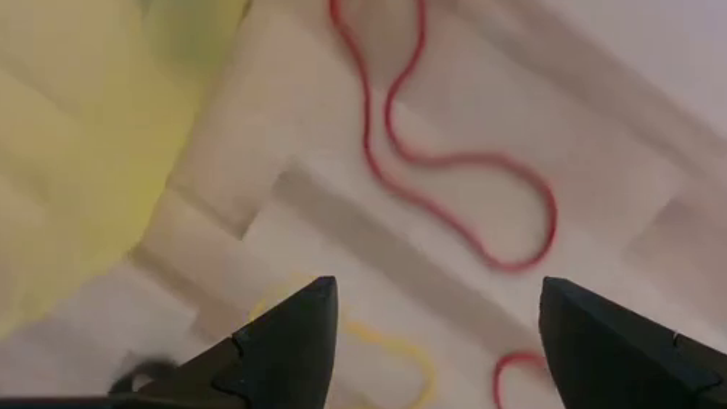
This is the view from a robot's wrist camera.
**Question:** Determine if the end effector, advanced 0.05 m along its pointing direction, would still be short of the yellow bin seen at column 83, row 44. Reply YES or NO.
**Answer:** YES

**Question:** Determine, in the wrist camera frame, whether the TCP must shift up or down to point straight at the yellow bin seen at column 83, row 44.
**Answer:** up

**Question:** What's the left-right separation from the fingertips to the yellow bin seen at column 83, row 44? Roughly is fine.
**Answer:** 0.14 m left

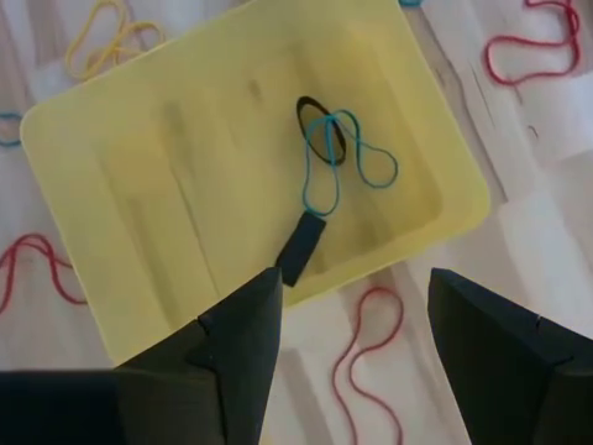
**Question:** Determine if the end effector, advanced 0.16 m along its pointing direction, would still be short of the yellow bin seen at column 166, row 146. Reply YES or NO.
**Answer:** YES

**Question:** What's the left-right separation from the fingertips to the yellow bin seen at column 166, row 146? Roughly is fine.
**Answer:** 0.14 m left

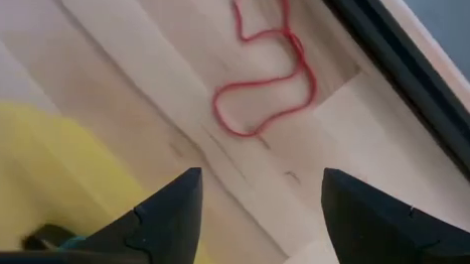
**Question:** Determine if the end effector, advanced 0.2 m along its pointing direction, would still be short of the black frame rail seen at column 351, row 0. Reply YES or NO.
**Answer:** NO

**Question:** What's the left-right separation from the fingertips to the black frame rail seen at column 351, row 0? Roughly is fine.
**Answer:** 0.06 m right

